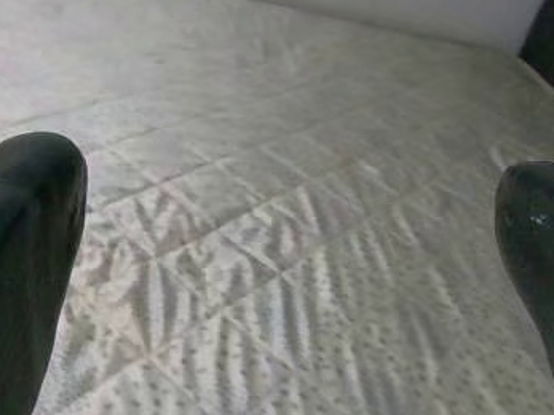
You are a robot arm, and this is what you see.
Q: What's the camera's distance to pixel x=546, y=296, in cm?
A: 9.1
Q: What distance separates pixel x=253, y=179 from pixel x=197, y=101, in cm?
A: 20.5
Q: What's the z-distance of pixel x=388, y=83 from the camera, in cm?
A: 127.7
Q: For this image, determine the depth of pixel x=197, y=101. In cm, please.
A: 100.2
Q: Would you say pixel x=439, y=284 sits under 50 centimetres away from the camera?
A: No.
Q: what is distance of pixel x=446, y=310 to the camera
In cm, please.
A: 76.7
